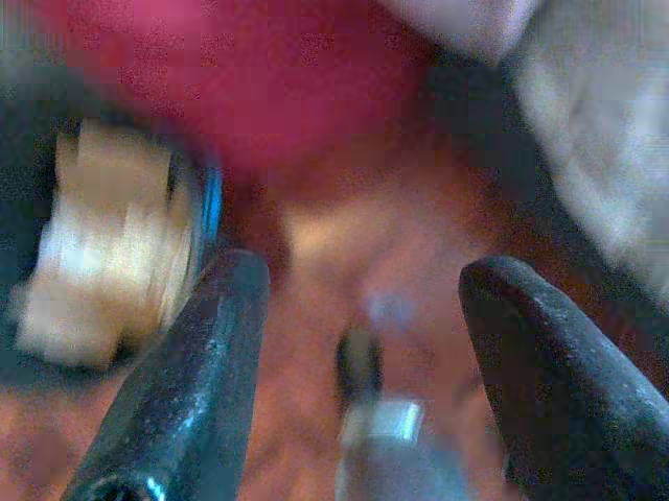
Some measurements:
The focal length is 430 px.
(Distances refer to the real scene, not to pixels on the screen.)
- the spot at [213, 273] ↔ the spot at [372, 302] distance: 583 millimetres
- the spot at [77, 240] → the spot at [307, 263] length: 317 millimetres
- the spot at [63, 248] depth estimate: 535 millimetres
- the spot at [350, 341] z distance from camera: 651 millimetres
- nearest pick (the spot at [207, 189], the spot at [307, 263]): the spot at [207, 189]
- camera depth of the spot at [372, 302]: 657 millimetres
- nearer item, the spot at [77, 240] vs the spot at [213, 273]: the spot at [213, 273]
